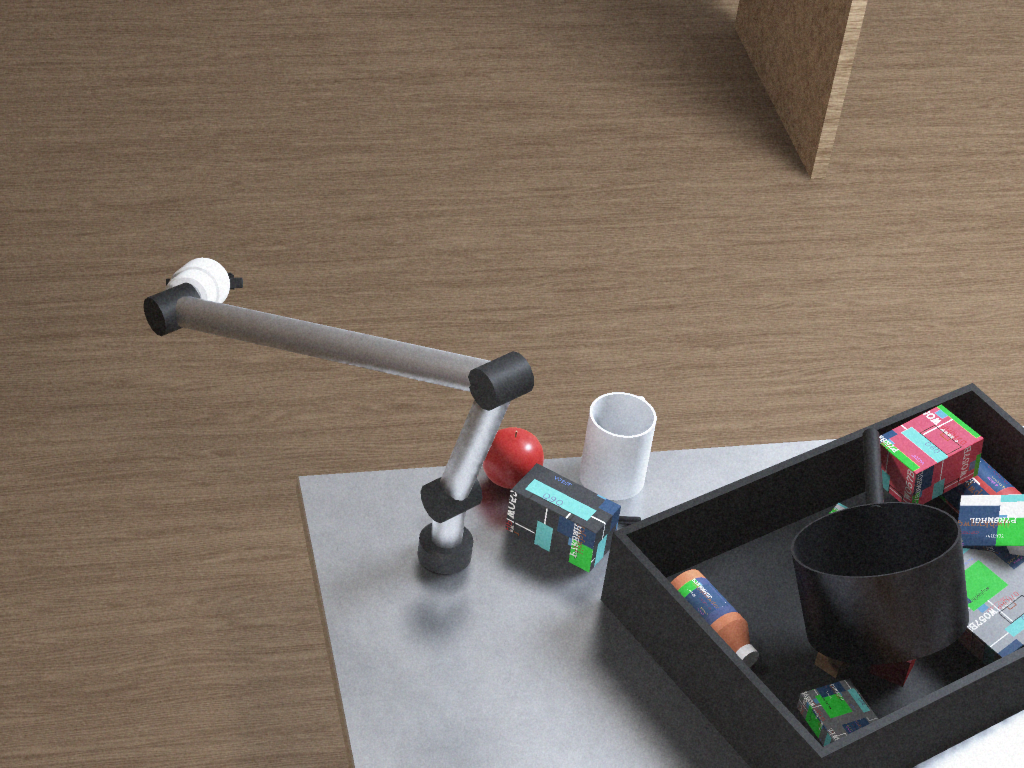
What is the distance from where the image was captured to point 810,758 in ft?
8.241

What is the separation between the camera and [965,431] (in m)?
2.898

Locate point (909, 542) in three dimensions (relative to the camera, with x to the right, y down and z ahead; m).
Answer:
(0.486, 0.194, 2.740)

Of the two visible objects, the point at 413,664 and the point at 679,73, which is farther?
the point at 679,73

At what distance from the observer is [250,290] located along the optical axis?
165.56 inches

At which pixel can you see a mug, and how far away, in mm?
[617, 445], 2880 mm

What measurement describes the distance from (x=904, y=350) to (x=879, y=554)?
156.3 centimetres

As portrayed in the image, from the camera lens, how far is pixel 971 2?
5.274 meters

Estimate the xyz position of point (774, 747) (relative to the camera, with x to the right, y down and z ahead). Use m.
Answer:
(0.301, 0.417, 2.569)

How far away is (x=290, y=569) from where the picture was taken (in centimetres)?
367.6

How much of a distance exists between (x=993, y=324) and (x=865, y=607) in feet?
6.221

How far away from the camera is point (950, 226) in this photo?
4588 mm

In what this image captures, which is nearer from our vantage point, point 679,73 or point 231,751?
point 231,751

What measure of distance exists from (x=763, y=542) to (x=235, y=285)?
0.777 meters

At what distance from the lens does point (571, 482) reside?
2.857 meters

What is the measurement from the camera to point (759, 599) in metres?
2.830

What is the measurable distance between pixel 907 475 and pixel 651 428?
1.087 feet

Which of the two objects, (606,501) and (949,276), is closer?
(606,501)
